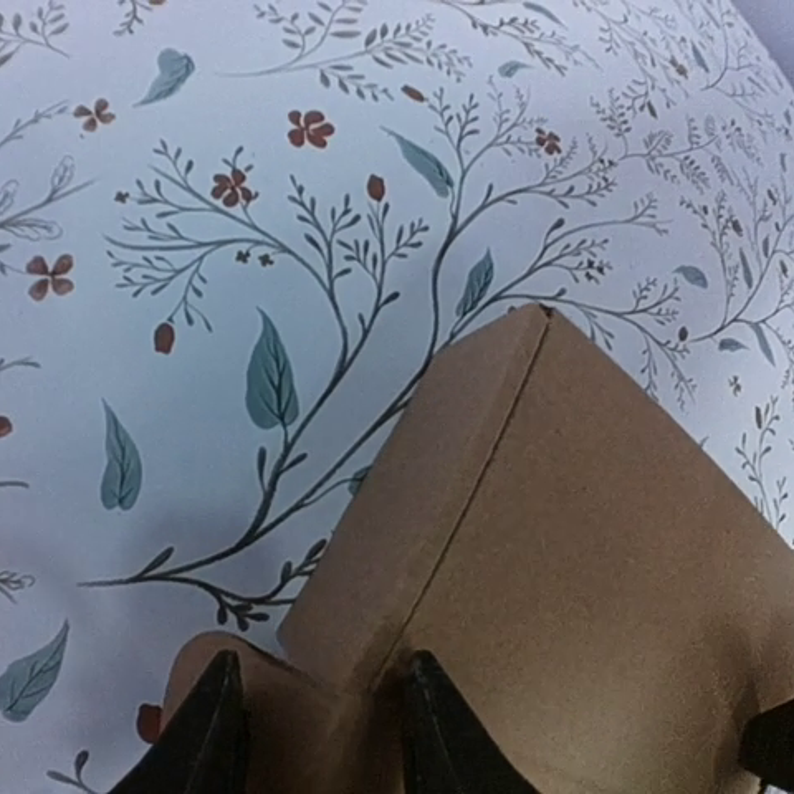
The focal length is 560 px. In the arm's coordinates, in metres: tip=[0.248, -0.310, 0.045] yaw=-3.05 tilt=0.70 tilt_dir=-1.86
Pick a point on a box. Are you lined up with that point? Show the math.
Box: pixel (538, 533)
Going straight down, the gripper lands at: (324, 679)
Error right in the picture ≈ 0.042 m
Error up in the picture ≈ 0.025 m
Picture right, in the arm's axes = (cos(yaw), sin(yaw)) = (cos(-3.05), sin(-3.05)) = (-0.996, -0.091)
Picture up, in the arm's axes = (-sin(yaw), cos(yaw)) = (0.091, -0.996)
Move = error right * picture right + error up * picture up = 0.042 * (-0.996, -0.091) + 0.025 * (0.091, -0.996) = (-0.040, -0.029) m
Goal = tip + move = (0.248, -0.310) + (-0.040, -0.029) = (0.208, -0.339) m
Distance to move = sqrt((-0.040)^2 + (-0.029)^2) = 0.049 m
Lined up (within 0.02 m)? 0.049 >= 0.02, so no
